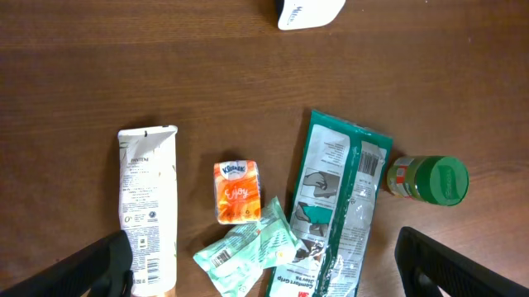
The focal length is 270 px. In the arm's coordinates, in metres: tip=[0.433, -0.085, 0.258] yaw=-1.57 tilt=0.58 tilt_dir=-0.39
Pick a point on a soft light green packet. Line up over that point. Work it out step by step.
Soft light green packet: at (258, 247)
Going straight down, the gripper lands at: (215, 189)
Error right in the picture ≈ 0.053 m
Error up in the picture ≈ -0.069 m
Picture right, in the arm's axes = (cos(yaw), sin(yaw)) = (cos(-1.57), sin(-1.57)) = (0.001, -1.000)
Picture up, in the arm's axes = (-sin(yaw), cos(yaw)) = (1.000, 0.001)
Move = error right * picture right + error up * picture up = 0.053 * (0.001, -1.000) + (-0.069) * (1.000, 0.001) = (-0.069, -0.053) m
New position = tip + move = (0.433, -0.085) + (-0.069, -0.053) = (0.364, -0.138) m
Length of the move = sqrt((-0.069)^2 + (-0.053)^2) = 0.087 m
Already lined up (within 0.02 m)? 0.087 >= 0.02, so no
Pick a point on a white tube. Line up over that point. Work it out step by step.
White tube: at (147, 143)
Going straight down, the gripper lands at: (215, 189)
Error right in the picture ≈ -0.081 m
Error up in the picture ≈ 0.054 m
Picture right, in the arm's axes = (cos(yaw), sin(yaw)) = (cos(-1.57), sin(-1.57)) = (0.001, -1.000)
Picture up, in the arm's axes = (-sin(yaw), cos(yaw)) = (1.000, 0.001)
Move = error right * picture right + error up * picture up = -0.081 * (0.001, -1.000) + 0.054 * (1.000, 0.001) = (0.054, 0.081) m
New position = tip + move = (0.433, -0.085) + (0.054, 0.081) = (0.487, -0.004) m
Length of the move = sqrt(0.054^2 + 0.081^2) = 0.097 m
Already lined up (within 0.02 m)? 0.097 >= 0.02, so no
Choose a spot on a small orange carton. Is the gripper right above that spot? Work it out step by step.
Small orange carton: at (237, 190)
Going straight down, the gripper lands at: (215, 189)
Error right in the picture ≈ 0.026 m
Error up in the picture ≈ 0.001 m
Picture right, in the arm's axes = (cos(yaw), sin(yaw)) = (cos(-1.57), sin(-1.57)) = (0.001, -1.000)
Picture up, in the arm's axes = (-sin(yaw), cos(yaw)) = (1.000, 0.001)
Move = error right * picture right + error up * picture up = 0.026 * (0.001, -1.000) + 0.001 * (1.000, 0.001) = (0.001, -0.026) m
New position = tip + move = (0.433, -0.085) + (0.001, -0.026) = (0.434, -0.111) m
Length of the move = sqrt(0.001^2 + (-0.026)^2) = 0.026 m
Lined up (within 0.02 m)? 0.026 >= 0.02, so no
